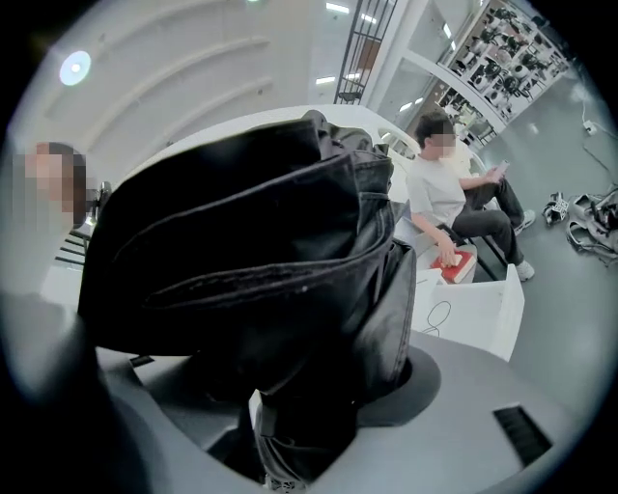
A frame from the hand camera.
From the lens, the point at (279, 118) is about four feet away.
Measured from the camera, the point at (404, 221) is four feet away.
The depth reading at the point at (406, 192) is four feet.
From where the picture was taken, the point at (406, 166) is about four feet away.
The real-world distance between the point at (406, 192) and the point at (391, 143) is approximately two feet.
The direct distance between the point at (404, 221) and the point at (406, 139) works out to four feet.
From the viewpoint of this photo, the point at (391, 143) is four feet away.
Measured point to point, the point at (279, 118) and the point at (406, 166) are five feet apart.
